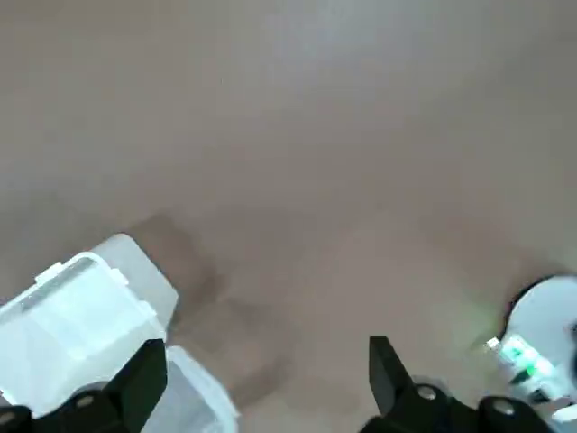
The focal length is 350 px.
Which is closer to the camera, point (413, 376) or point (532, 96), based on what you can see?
point (532, 96)

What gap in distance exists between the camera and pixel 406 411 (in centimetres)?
8.8

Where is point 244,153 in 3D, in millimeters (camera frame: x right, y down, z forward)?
(-61, -88, 477)

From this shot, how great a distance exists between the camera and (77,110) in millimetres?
453

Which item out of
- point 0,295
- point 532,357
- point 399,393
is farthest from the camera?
point 532,357

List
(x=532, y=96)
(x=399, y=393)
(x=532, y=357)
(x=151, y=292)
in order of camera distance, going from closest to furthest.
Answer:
(x=399, y=393), (x=151, y=292), (x=532, y=96), (x=532, y=357)

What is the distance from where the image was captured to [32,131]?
0.457 meters

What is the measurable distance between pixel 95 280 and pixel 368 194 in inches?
16.07

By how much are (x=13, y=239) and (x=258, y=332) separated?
0.378 meters

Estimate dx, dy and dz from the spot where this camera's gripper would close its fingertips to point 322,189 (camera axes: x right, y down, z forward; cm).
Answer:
(5.5, -9.4, 34.0)

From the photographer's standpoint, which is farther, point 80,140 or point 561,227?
point 561,227

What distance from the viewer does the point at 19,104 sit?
0.447m

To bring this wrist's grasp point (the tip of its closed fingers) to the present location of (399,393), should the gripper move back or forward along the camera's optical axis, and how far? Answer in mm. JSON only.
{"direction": "back", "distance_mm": 54}

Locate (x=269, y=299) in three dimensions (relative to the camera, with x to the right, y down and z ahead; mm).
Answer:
(-31, 124, 533)

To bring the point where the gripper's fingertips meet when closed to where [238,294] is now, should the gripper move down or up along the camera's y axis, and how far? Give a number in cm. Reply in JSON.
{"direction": "down", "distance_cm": 6.1}

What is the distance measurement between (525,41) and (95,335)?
2.385ft

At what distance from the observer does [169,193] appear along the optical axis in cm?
48.7

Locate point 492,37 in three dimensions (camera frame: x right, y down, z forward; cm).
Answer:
(26.6, -23.6, 45.3)

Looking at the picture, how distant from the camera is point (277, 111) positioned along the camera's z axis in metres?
0.465

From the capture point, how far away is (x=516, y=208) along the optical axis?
1.693 feet

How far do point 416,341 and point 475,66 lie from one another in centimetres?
41.8

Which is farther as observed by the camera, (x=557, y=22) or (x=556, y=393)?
(x=556, y=393)

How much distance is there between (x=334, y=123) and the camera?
472mm

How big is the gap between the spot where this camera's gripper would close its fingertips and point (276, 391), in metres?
0.480

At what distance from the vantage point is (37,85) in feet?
1.452

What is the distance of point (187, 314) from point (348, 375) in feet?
0.919

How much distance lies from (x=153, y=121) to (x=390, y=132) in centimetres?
32.0
